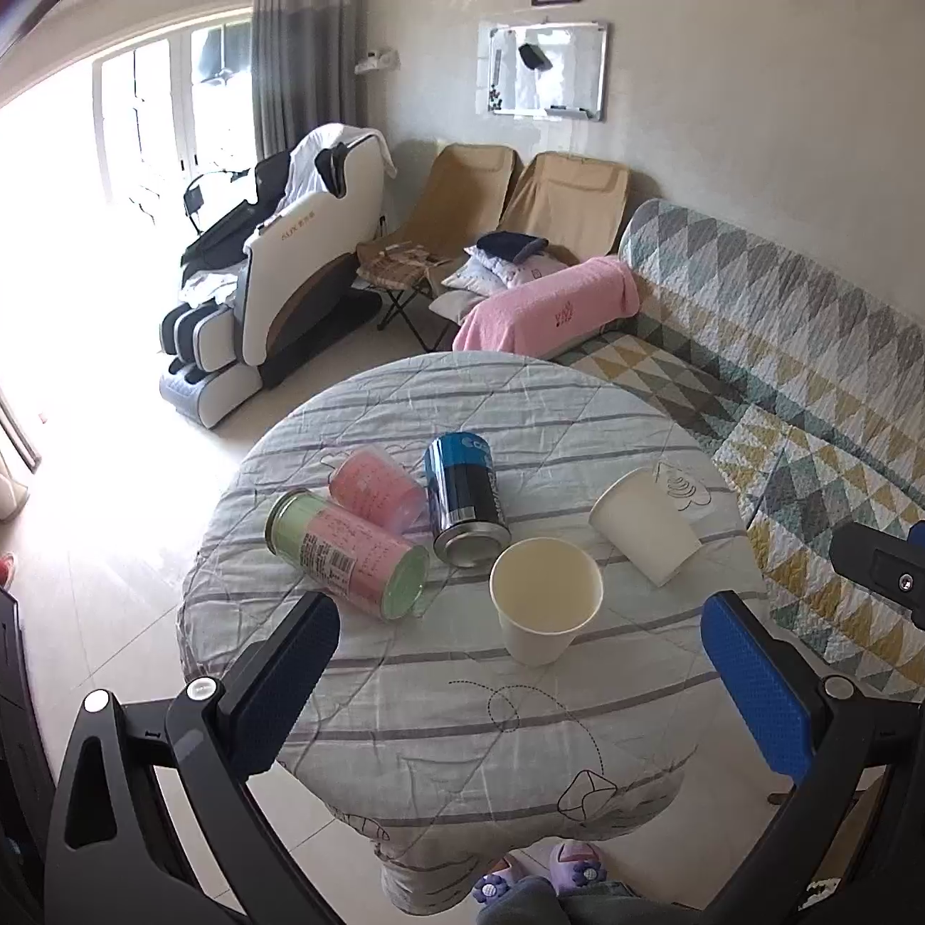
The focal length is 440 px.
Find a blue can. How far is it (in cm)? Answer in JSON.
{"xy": [469, 525], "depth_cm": 34.0}
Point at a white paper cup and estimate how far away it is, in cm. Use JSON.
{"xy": [544, 583], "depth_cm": 29.2}
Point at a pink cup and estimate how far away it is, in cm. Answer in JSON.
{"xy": [370, 483], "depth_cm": 36.8}
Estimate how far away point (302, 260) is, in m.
1.49
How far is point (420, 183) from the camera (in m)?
2.02
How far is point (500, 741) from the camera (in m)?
0.27
